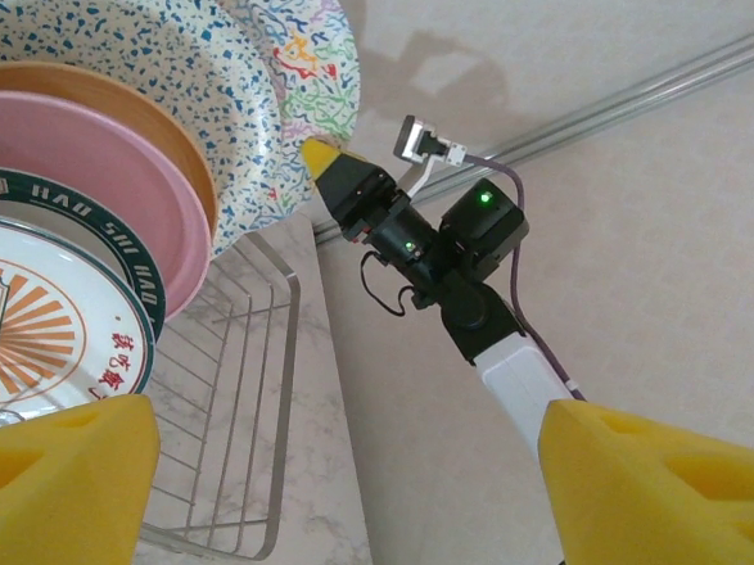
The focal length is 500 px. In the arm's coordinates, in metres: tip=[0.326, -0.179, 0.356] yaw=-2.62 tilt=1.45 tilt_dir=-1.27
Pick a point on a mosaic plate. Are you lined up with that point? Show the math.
Mosaic plate: pixel (301, 39)
Going straight down, the gripper lands: left of the picture
Offset right in the picture ≈ 0.033 m
Offset up in the picture ≈ 0.385 m
Picture right, in the arm's axes = (cos(yaw), sin(yaw)) = (cos(-2.62), sin(-2.62)) = (-0.867, -0.498)
Picture up, in the arm's axes = (-sin(yaw), cos(yaw)) = (0.498, -0.867)
Move = offset right × picture right + offset up × picture up = 0.033 × (-0.867, -0.498) + 0.385 × (0.498, -0.867) = (0.163, -0.350) m
New position = tip + move = (0.326, -0.179) + (0.163, -0.350) = (0.489, -0.529) m
Length of the move = √(0.163² + (-0.350)²) = 0.386 m
Lined up (within 0.02 m)? 0.386 ≥ 0.02, so no
